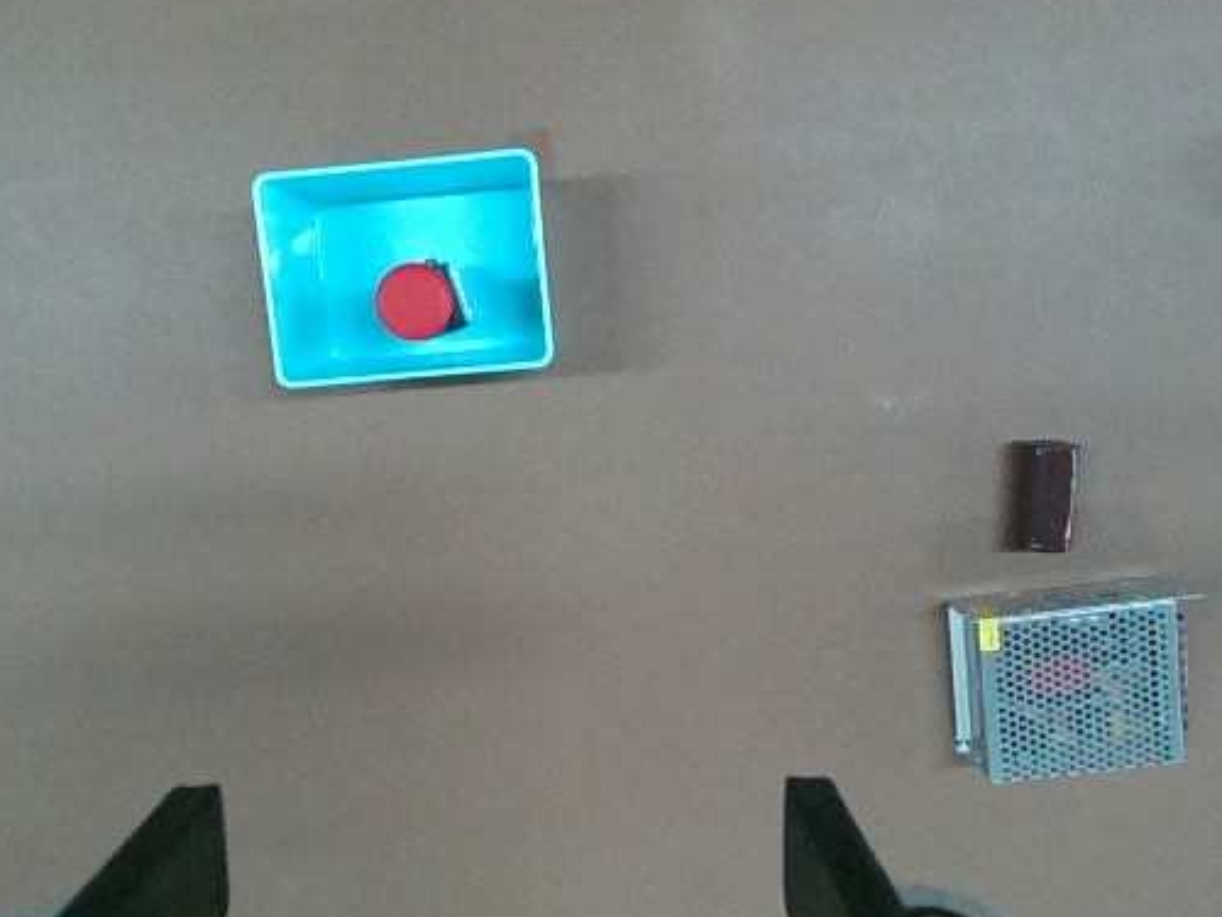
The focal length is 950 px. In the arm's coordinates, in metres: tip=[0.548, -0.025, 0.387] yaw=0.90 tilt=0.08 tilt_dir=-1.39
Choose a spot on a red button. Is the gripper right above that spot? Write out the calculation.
Red button: at (411, 294)
Where the gripper would land: (590, 449)
Gap right in the picture ≈ -0.085 m
Gap up in the picture ≈ 0.091 m
Picture right, in the arm's axes = (cos(yaw), sin(yaw)) = (cos(0.90), sin(0.90)) = (0.622, 0.783)
Picture up, in the arm's axes = (-sin(yaw), cos(yaw)) = (-0.783, 0.622)
Move = gap right × picture right + gap up × picture up = -0.085 × (0.622, 0.783) + 0.091 × (-0.783, 0.622) = (-0.124, -0.010) m
Target = tip + move = (0.548, -0.025) + (-0.124, -0.010) = (0.424, -0.035) m
Length of the move = √((-0.124)² + (-0.010)²) = 0.124 m
Lined up (within 0.02 m)? 0.124 ≥ 0.02, so no
